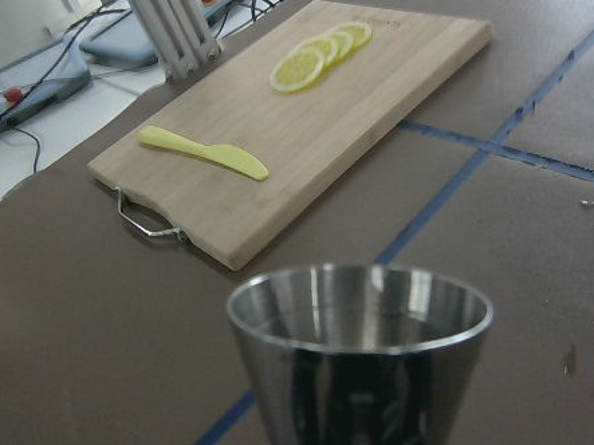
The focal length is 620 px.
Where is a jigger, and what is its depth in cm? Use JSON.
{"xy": [360, 355], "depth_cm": 15.1}
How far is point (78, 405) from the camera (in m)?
0.40
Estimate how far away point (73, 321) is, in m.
0.46
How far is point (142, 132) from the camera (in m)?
0.60
